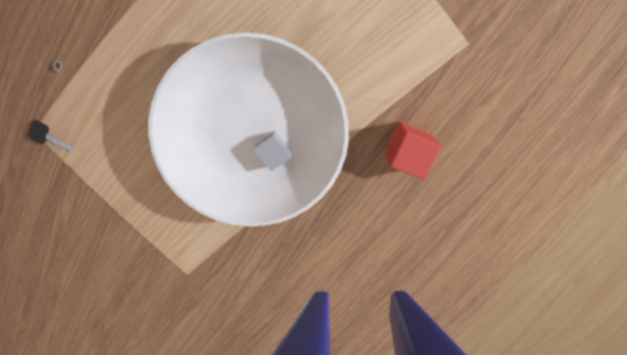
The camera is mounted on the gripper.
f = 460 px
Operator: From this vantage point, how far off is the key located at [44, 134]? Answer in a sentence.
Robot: I'd estimate 40.3 cm.
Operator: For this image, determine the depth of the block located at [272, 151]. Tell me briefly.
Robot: Around 39.7 cm.
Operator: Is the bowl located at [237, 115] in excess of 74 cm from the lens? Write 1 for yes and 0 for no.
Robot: 0
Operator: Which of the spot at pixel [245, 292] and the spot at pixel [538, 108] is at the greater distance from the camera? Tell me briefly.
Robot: The spot at pixel [245, 292].
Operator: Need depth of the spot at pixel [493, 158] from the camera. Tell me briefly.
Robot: Estimated at 41.9 cm.
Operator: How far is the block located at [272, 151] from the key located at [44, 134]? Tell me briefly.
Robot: Best guess: 23.0 cm.
